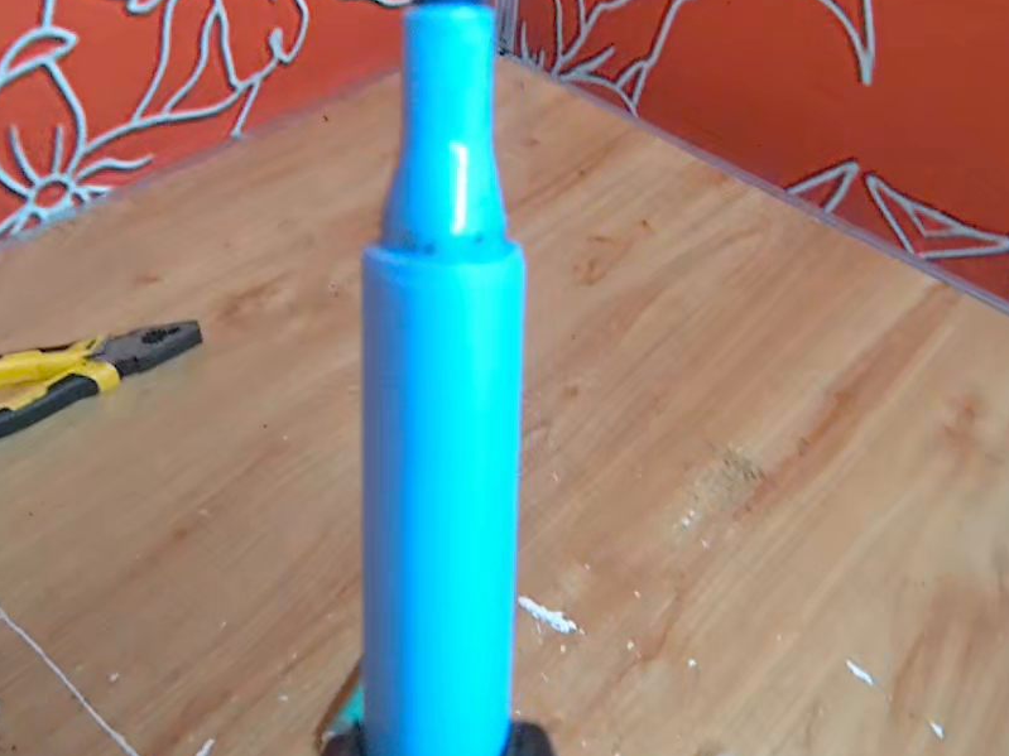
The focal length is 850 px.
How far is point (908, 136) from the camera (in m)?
0.637
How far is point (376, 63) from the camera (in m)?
0.799
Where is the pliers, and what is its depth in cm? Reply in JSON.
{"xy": [41, 379], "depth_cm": 48.0}
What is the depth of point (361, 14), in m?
0.758
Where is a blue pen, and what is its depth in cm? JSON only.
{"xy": [445, 269], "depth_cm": 7.1}
